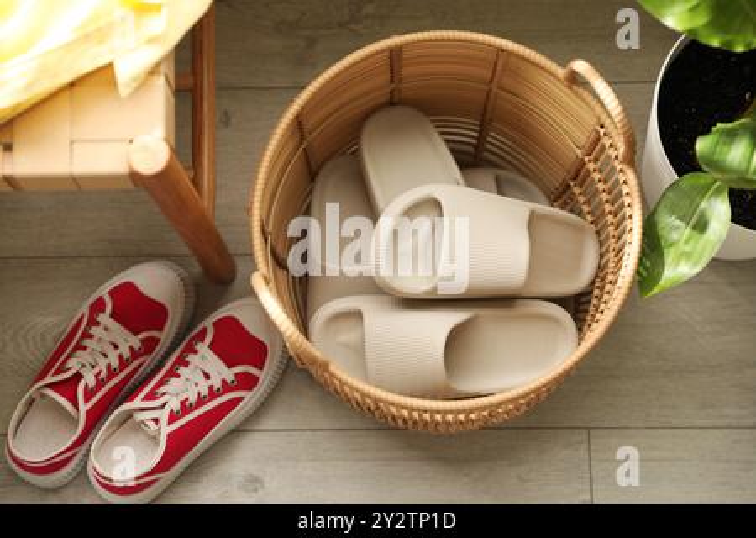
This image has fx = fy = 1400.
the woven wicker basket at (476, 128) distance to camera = 146 centimetres
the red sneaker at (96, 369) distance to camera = 143 centimetres
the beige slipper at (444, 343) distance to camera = 133 centimetres
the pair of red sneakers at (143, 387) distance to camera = 144 centimetres
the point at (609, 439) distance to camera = 145 centimetres
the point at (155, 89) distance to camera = 119 centimetres
